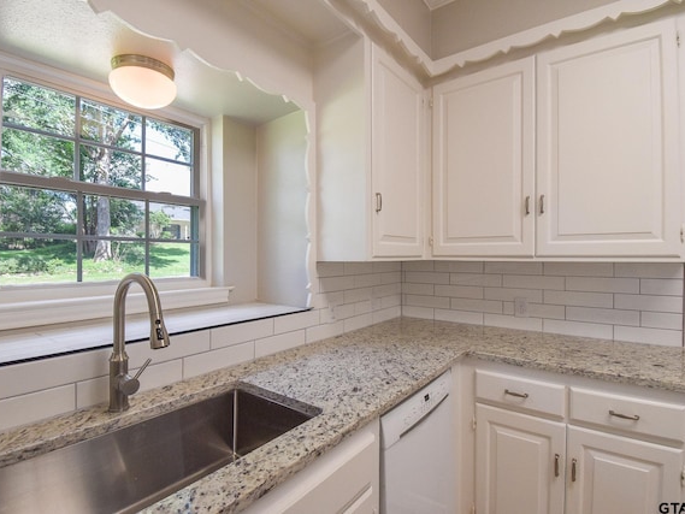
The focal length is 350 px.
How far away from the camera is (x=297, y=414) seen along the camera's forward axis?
99 centimetres

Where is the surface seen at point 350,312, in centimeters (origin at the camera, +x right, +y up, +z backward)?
(4, -29, -186)

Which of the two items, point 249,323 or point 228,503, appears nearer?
point 228,503

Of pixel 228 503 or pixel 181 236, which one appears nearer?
pixel 228 503

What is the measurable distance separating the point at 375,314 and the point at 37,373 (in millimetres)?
1539

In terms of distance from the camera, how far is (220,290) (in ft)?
5.33

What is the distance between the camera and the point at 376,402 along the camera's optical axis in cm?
99

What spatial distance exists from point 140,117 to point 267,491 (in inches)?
59.1

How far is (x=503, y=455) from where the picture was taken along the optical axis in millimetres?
1467

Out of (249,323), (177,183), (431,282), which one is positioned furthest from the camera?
(431,282)

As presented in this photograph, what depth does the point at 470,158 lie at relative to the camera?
1.76 m

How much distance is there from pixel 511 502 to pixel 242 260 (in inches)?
61.9

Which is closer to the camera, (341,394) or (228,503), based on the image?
(228,503)

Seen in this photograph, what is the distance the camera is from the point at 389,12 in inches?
64.0

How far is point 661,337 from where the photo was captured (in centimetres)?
161

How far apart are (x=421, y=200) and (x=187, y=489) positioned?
1551 mm

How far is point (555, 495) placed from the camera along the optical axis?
1356 mm

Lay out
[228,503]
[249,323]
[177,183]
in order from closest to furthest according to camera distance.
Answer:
[228,503], [249,323], [177,183]

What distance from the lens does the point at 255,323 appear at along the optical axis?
1363 mm

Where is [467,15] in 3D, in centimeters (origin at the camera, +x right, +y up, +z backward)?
(65, 126, -184)

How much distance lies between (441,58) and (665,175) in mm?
1146

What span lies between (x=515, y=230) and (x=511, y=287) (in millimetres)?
446

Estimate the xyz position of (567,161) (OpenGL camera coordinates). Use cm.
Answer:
(97, 41, -154)
